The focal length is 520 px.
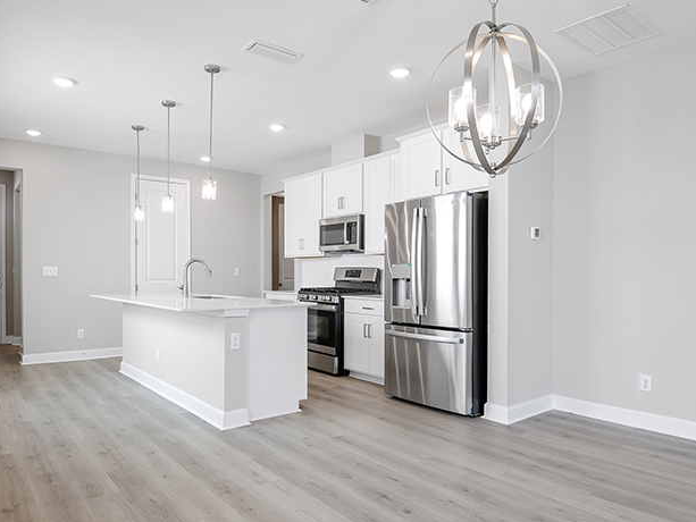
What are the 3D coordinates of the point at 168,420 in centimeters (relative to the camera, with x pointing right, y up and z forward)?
(-131, -116, 371)

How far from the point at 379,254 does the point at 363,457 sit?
2.94 m

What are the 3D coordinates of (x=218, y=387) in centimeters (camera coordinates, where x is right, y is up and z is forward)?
(-91, -89, 359)

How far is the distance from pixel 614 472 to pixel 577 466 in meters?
0.18

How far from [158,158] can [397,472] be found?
5.51 m

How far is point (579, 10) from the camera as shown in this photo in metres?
3.02

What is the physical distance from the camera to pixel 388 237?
4.51 metres

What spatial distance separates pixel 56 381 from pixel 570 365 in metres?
4.63

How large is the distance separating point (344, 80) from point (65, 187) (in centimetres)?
402

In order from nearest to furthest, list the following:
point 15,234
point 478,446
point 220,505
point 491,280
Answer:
1. point 220,505
2. point 478,446
3. point 491,280
4. point 15,234

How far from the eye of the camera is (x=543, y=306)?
161 inches

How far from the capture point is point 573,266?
4072 millimetres

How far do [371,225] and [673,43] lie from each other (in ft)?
9.62

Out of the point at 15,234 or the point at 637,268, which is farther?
the point at 15,234

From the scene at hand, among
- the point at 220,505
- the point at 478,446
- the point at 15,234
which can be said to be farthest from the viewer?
the point at 15,234

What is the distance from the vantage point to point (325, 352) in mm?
5515

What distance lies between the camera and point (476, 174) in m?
4.02

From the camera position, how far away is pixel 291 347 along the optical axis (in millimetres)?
3945

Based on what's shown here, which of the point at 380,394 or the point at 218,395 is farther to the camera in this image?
the point at 380,394

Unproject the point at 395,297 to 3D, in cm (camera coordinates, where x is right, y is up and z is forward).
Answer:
(39, -31, 437)

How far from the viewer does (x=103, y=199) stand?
6410mm

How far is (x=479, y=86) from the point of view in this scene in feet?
13.6

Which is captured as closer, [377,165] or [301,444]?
[301,444]
